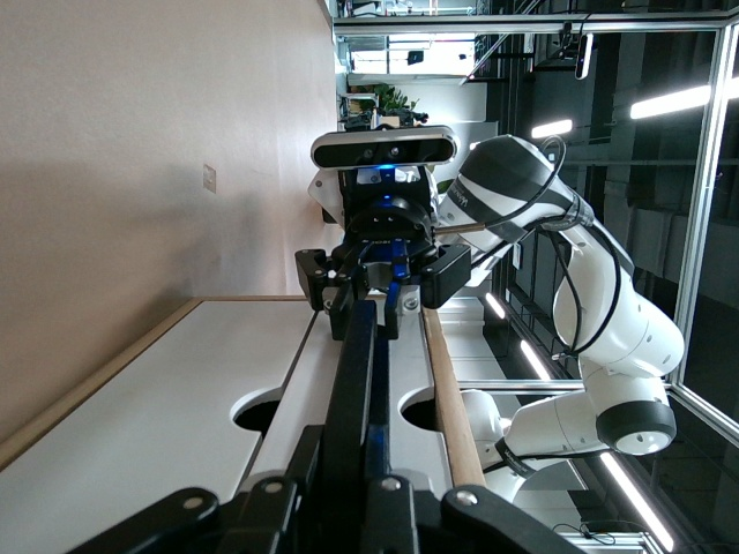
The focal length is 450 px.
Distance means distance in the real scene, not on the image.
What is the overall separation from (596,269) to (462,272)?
11.05 inches

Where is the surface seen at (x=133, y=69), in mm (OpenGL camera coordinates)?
(-161, 143, -298)

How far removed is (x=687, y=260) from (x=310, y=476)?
1.669 meters

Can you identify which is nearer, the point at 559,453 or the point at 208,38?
the point at 208,38

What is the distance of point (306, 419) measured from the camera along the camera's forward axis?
0.695 feet

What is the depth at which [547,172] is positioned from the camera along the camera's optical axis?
45.0 centimetres

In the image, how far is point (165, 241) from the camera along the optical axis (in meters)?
0.341

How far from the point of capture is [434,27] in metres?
1.295

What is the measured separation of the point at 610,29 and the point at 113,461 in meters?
1.590

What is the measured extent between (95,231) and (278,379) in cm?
13.8

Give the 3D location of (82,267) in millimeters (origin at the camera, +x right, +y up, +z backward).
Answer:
(-163, 8, -248)

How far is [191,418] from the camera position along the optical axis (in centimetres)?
22.0

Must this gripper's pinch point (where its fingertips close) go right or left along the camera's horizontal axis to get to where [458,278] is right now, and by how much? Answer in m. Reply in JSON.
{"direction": "right", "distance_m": 0.074}

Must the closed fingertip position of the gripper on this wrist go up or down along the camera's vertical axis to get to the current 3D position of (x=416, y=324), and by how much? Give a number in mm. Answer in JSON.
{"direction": "up", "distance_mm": 32}

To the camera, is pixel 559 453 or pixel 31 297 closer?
pixel 31 297

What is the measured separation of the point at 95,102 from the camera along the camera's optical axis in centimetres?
25.9

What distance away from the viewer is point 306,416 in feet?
0.702

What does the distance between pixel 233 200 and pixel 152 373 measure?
0.270 meters

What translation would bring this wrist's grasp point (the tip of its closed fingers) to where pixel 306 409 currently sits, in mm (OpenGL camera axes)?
(-23, -1, -56)

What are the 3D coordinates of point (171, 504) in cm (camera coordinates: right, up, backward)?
(-5.0, -5.5, -10.9)

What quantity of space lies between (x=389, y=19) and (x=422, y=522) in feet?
4.730

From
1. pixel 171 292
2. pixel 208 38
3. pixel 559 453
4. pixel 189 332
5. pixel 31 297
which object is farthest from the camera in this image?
pixel 559 453

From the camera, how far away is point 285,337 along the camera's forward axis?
0.305 metres

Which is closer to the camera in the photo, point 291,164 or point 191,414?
point 191,414

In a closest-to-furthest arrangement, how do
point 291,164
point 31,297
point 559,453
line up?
point 31,297
point 559,453
point 291,164

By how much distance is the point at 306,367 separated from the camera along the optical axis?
26.2 cm

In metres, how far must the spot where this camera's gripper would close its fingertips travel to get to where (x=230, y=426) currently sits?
0.075
